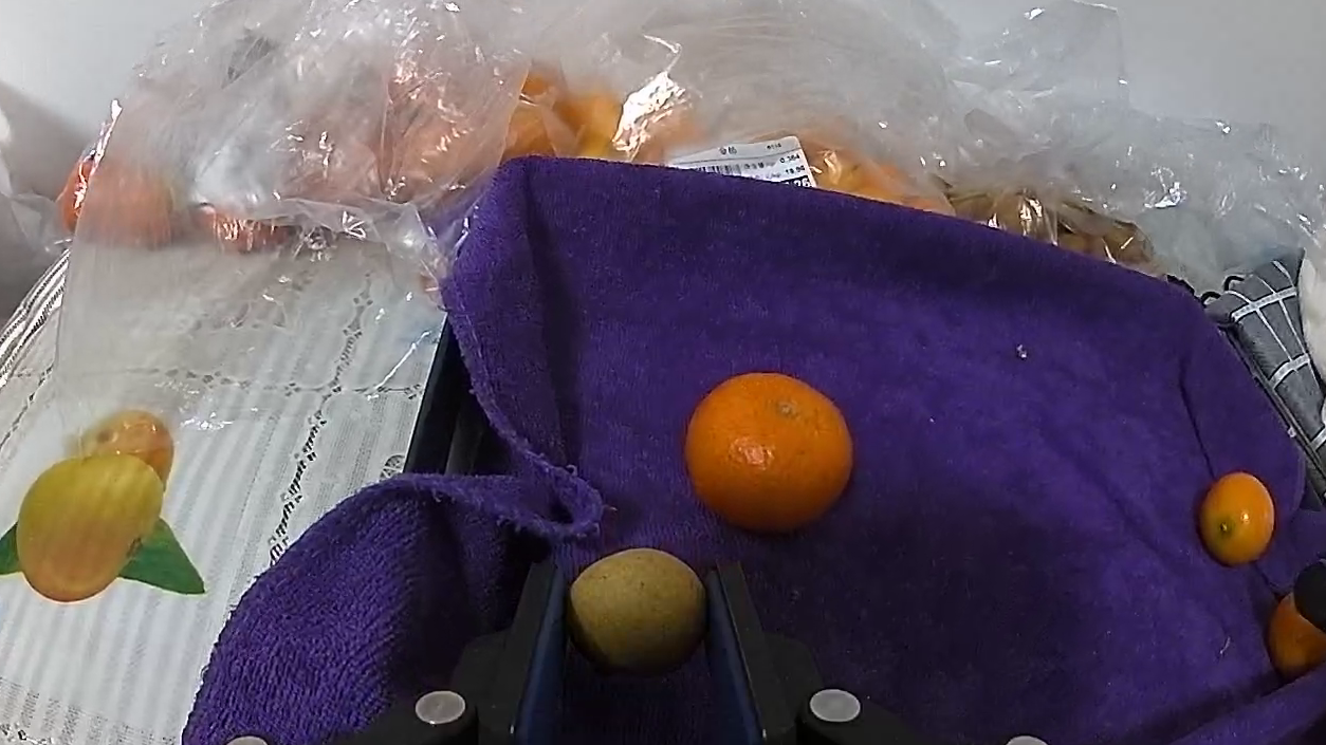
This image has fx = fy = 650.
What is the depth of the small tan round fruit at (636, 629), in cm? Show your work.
True size: about 2.2 cm
Edge pixels: (636, 548), (636, 673)
Size in the image = 673 - 548 = 125 px
Distance = focal length * true size / size in the image = 650 * 2.2 / 125 = 11.4 cm
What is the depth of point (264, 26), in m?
0.191
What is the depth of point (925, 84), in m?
0.250
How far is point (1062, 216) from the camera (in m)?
0.260
